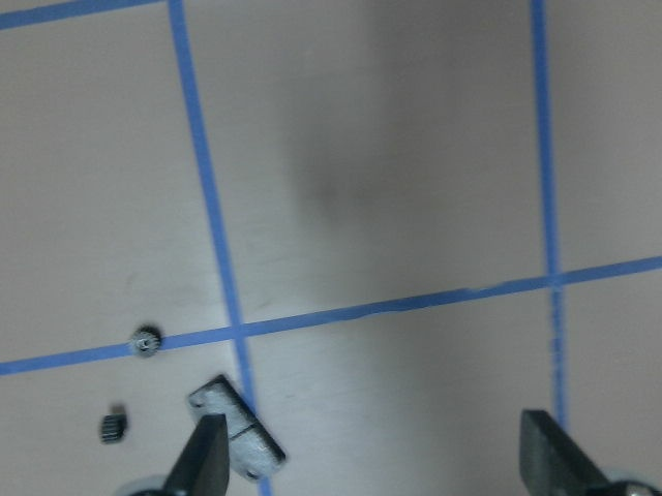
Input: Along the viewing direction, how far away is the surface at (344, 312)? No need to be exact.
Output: Approx. 14 in.
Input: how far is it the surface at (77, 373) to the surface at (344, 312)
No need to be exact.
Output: Approx. 8 in.
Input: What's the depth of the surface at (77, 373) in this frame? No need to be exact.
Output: Approx. 14 in.
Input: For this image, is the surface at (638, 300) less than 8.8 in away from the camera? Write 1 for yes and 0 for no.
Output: 0
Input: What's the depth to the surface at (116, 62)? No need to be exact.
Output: Approx. 13 in.
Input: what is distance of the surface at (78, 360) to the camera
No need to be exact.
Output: Approx. 14 in.
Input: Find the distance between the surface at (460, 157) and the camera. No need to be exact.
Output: Approx. 13 in.
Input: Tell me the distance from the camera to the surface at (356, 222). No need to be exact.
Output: Approx. 14 in.
